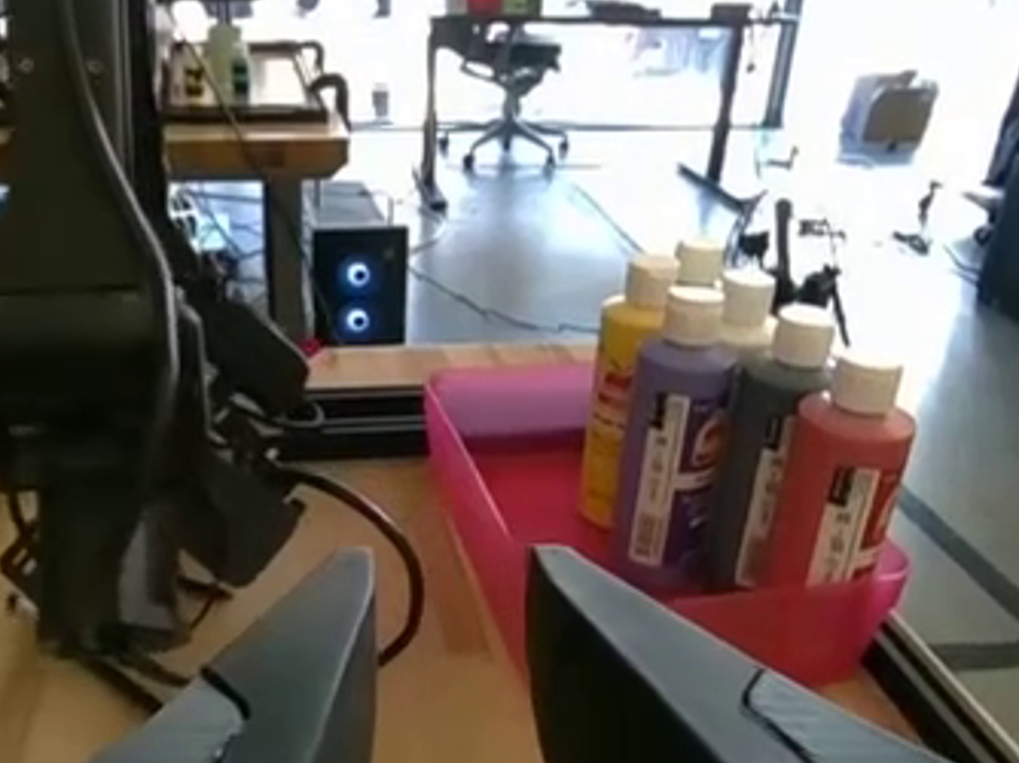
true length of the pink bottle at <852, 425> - 10.6 centimetres
